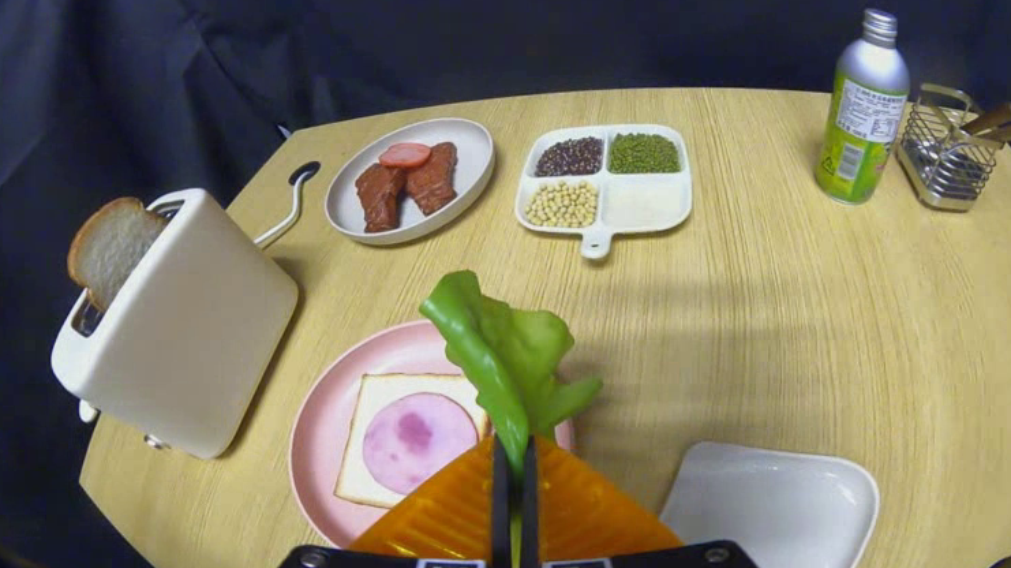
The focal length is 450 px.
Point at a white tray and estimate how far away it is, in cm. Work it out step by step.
Pixel: (622, 189)
Opposite edges: (517, 191), (691, 191)
Span in pixels = 691 - 517 = 174 px
Real span ≈ 16.3 cm
Depth = focal length × real span / span in pixels = 450 × 16.3 / 174 = 42.2 cm
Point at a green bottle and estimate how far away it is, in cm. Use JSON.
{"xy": [871, 82], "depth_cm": 22.3}
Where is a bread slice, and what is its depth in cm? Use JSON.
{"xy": [379, 387], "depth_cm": 29.6}
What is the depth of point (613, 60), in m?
0.592
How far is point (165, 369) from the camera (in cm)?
25.2
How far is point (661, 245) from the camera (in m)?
0.359
